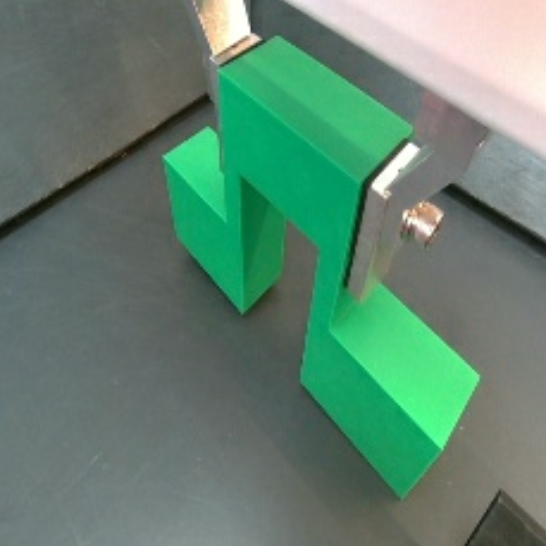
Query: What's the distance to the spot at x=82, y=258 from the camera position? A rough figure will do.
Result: 230 millimetres
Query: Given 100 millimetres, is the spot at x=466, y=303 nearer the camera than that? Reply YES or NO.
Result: NO
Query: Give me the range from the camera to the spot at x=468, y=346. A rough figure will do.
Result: 198 millimetres
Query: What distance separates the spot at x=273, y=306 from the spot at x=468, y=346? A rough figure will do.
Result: 107 millimetres
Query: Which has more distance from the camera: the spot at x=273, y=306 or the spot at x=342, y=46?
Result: the spot at x=342, y=46
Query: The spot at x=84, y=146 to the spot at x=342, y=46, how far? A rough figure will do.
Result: 202 millimetres
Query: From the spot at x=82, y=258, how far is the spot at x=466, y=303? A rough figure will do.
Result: 230 millimetres
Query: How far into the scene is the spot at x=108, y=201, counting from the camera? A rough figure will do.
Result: 258 millimetres
